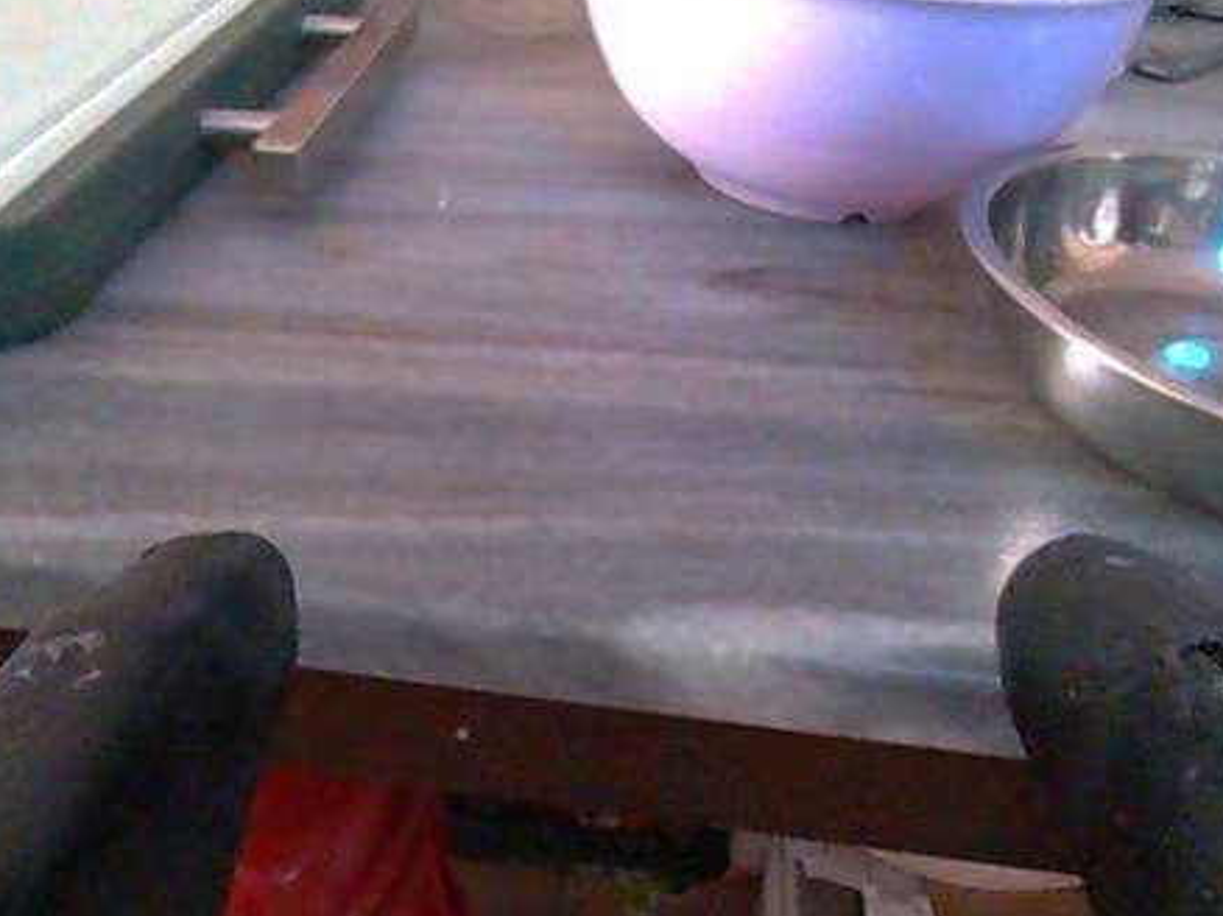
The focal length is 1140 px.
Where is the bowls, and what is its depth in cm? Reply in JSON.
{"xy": [880, 32], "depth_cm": 22.5}
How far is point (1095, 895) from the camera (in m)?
0.085
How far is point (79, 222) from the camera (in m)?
0.217
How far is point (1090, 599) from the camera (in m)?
0.091
